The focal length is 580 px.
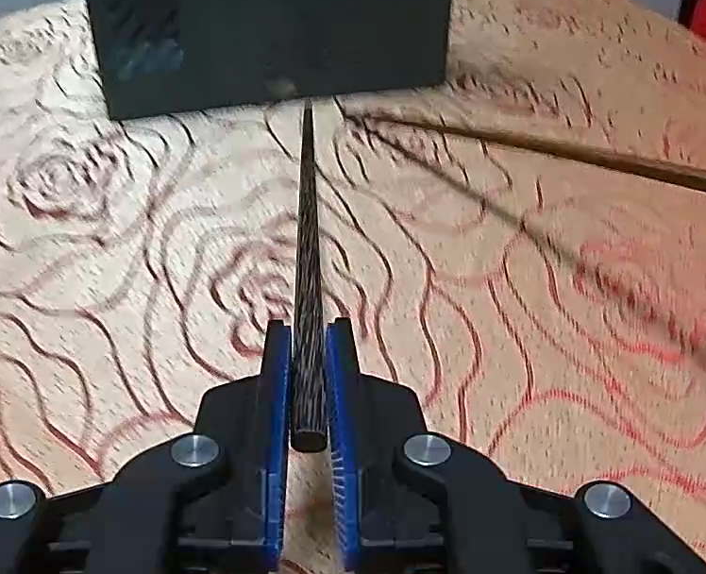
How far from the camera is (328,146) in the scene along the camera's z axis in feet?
0.97

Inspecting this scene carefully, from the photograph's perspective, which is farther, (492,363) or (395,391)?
(492,363)

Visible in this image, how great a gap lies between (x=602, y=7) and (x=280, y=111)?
385mm

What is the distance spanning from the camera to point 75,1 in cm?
47.8

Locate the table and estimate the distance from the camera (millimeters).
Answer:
[75, 250], 233 millimeters

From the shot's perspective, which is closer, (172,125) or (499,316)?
(499,316)

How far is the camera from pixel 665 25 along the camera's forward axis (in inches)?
18.82

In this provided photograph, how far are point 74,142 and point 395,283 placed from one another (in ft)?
0.66

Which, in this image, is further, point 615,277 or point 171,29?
point 171,29

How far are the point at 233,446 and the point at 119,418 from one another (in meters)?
0.11

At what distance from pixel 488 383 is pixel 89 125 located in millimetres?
263

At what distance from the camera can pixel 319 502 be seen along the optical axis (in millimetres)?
164

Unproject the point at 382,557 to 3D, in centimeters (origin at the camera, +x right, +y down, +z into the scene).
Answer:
(0.5, 3.7, 7.2)

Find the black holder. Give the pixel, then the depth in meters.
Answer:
[274,14], 0.286 meters

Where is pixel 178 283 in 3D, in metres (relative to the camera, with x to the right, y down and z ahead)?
(-0.068, 0.000, 0.223)

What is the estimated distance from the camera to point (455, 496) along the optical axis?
0.249ft

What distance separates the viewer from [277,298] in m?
0.22

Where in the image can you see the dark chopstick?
[307, 250]

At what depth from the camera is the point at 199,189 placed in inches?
10.52

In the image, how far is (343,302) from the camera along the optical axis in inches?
8.68
